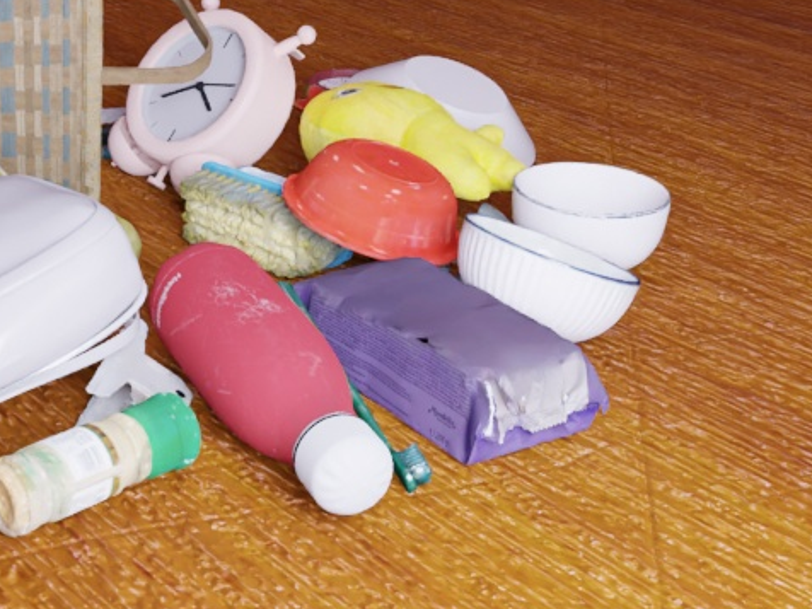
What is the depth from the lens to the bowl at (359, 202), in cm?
106.0
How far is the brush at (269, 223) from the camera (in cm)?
110.1
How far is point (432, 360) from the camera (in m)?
0.899
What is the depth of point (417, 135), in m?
1.155
